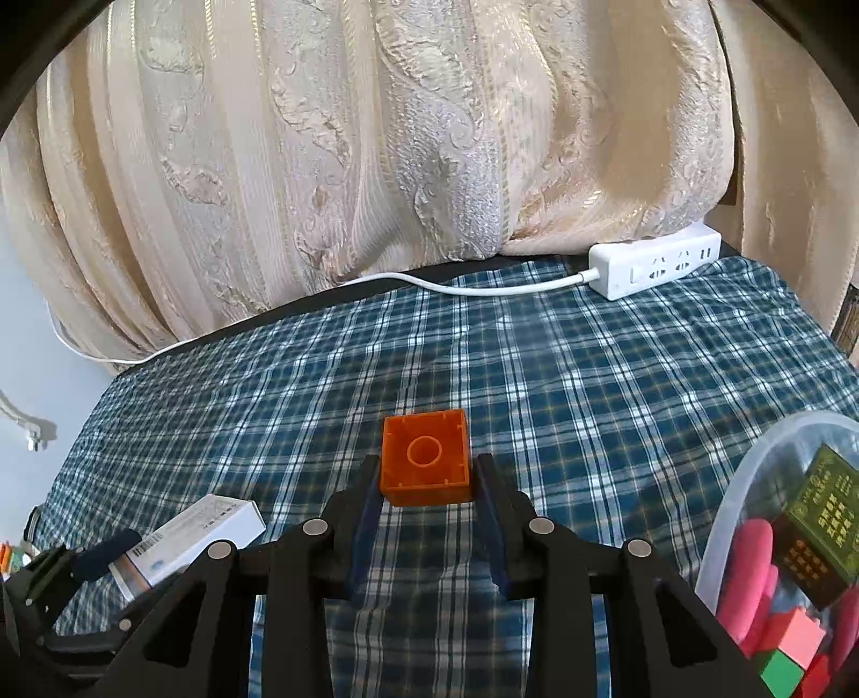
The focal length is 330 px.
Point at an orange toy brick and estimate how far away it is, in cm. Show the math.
Location: (424, 449)
Opposite edges: (419, 414), (427, 504)
Size in pixels = sqrt((427 - 419)**2 + (504 - 414)**2) = 90 px
True size ~ 3.4 cm
Depth = focal length * true size / size in pixels = 330 * 3.4 / 90 = 12.5 cm
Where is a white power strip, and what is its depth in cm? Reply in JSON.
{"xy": [631, 267], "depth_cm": 24.0}
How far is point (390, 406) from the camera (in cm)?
23.3
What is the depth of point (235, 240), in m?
0.349
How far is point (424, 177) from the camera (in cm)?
25.4
